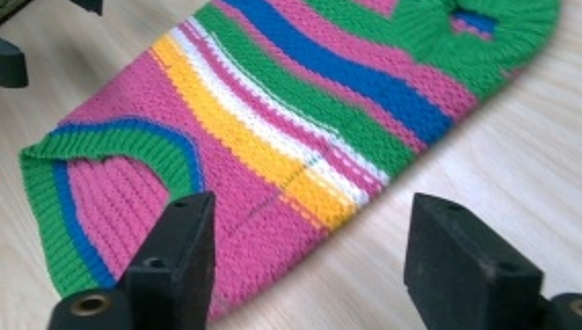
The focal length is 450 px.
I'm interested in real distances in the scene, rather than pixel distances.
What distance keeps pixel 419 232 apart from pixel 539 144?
0.305ft

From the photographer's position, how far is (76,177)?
0.743ft

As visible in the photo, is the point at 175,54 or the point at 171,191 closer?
the point at 171,191

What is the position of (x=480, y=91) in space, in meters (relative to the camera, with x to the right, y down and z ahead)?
(0.072, -0.028, 0.175)

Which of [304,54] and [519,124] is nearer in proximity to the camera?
[519,124]

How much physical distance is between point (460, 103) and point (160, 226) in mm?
132

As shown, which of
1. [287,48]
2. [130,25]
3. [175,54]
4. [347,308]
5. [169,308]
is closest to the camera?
[169,308]

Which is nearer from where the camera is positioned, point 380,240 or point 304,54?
point 380,240

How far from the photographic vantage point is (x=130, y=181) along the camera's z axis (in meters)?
0.21

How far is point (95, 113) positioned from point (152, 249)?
0.19 m

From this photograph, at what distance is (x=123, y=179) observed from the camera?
0.689 ft

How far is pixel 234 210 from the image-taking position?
0.18m

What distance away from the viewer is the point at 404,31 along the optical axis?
199 millimetres

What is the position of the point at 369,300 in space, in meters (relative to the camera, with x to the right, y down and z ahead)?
(0.027, 0.047, 0.154)

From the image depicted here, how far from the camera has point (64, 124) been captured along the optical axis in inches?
9.46

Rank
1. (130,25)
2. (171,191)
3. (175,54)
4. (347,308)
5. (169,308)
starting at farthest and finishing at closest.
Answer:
(130,25) > (175,54) > (171,191) > (347,308) > (169,308)

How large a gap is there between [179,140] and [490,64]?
13.6cm

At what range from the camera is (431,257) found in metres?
0.09

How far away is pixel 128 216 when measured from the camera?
201mm

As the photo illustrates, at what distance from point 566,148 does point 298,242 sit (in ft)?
0.33

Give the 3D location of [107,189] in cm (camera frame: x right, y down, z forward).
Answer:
(-8.8, 1.2, 20.9)

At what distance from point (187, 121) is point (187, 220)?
5.40 inches

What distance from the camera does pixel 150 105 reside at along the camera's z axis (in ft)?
0.75
